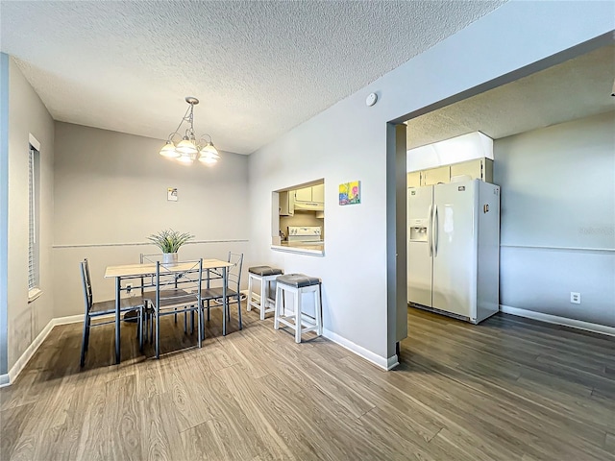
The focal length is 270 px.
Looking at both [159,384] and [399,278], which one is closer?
[159,384]

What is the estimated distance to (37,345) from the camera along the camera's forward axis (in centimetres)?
265

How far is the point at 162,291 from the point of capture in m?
3.05

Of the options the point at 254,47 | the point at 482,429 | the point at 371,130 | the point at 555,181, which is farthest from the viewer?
the point at 555,181

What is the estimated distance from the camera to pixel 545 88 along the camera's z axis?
2.46 m

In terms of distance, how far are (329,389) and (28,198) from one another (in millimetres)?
3085

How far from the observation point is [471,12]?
161cm

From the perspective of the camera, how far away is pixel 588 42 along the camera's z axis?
1288 mm

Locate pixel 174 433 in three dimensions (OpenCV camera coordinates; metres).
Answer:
(-0.76, 1.16, 1.53)

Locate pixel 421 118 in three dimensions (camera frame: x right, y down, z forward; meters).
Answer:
(1.30, -1.28, 3.06)

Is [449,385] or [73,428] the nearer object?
[73,428]

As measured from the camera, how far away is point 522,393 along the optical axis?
1.90 metres

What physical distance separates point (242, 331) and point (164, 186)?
7.97 feet

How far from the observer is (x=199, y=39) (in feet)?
6.05

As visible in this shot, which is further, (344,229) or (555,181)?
(555,181)

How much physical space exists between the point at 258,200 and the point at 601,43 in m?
3.82

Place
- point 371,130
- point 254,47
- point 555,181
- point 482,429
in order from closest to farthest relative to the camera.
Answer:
point 482,429 < point 254,47 < point 371,130 < point 555,181

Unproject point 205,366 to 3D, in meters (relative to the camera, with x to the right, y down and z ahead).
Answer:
(-0.88, 1.17, 2.30)

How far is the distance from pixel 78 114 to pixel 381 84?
3.37m

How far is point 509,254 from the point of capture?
376cm

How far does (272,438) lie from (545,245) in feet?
12.8

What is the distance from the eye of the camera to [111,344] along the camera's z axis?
2.75 m

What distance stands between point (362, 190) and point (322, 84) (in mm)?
1025
